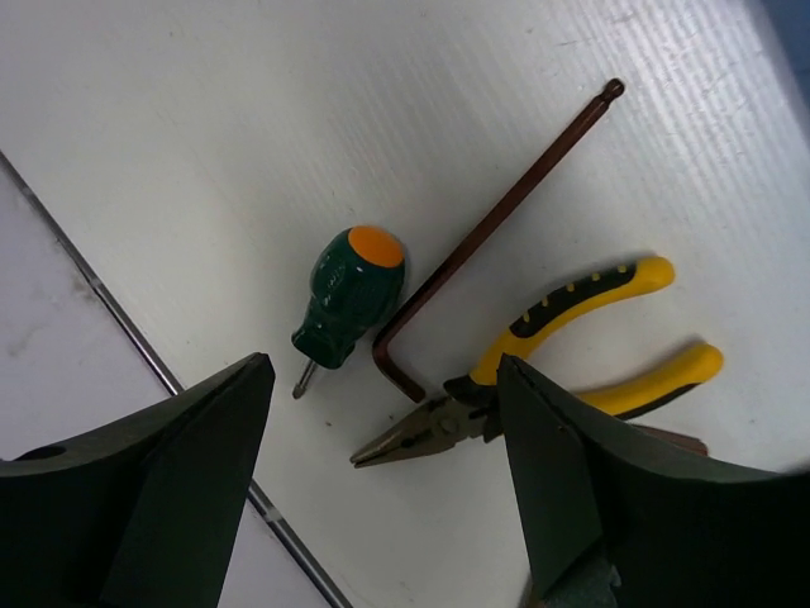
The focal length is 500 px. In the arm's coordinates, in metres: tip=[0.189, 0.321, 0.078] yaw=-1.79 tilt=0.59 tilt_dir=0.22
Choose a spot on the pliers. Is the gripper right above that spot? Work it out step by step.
Pliers: at (465, 412)
Spot straight below the gripper: (431, 301)
Gap right in the picture ≈ 0.018 m
Gap up in the picture ≈ -0.045 m
Picture right, in the arm's axes = (cos(yaw), sin(yaw)) = (cos(-1.79), sin(-1.79)) = (-0.217, -0.976)
Picture up, in the arm's axes = (-sin(yaw), cos(yaw)) = (0.976, -0.217)
Move = gap right × picture right + gap up × picture up = 0.018 × (-0.217, -0.976) + (-0.045) × (0.976, -0.217) = (-0.048, -0.008) m
New position = tip + move = (0.189, 0.321) + (-0.048, -0.008) = (0.141, 0.313) m
Length of the move = √((-0.048)² + (-0.008)²) = 0.049 m
Lined up (within 0.02 m)? 0.049 ≥ 0.02, so no
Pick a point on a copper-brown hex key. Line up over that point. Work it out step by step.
Copper-brown hex key: at (595, 110)
Spot straight below the gripper: (431, 301)
Gap right in the picture ≈ 0.055 m
Gap up in the picture ≈ 0.074 m
Picture right, in the arm's axes = (cos(yaw), sin(yaw)) = (cos(-1.79), sin(-1.79)) = (-0.217, -0.976)
Picture up, in the arm's axes = (-sin(yaw), cos(yaw)) = (0.976, -0.217)
Move = gap right × picture right + gap up × picture up = 0.055 × (-0.217, -0.976) + 0.074 × (0.976, -0.217) = (0.060, -0.070) m
New position = tip + move = (0.189, 0.321) + (0.060, -0.070) = (0.249, 0.251) m
Length of the move = √(0.060² + (-0.070)²) = 0.092 m
Lined up already (within 0.02 m)? 0.092 ≥ 0.02, so no
